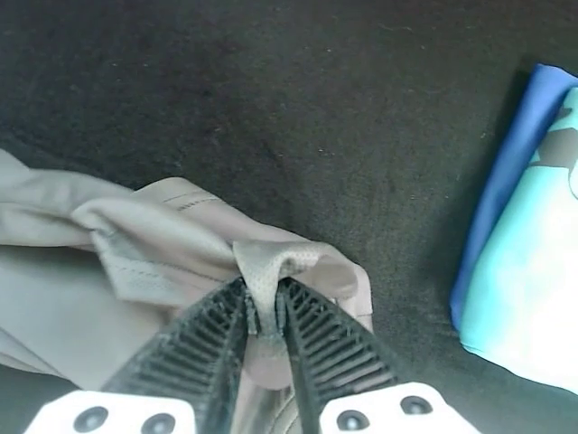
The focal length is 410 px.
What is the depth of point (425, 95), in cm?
23.3
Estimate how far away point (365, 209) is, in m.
0.236
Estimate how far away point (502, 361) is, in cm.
19.3
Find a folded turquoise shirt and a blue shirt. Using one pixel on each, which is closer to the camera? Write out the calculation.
Folded turquoise shirt: pixel (528, 272), depth: about 19.6 cm
Blue shirt: pixel (506, 173), depth: about 22.7 cm
Depths: 19.6 < 22.7
Closer to the camera: folded turquoise shirt
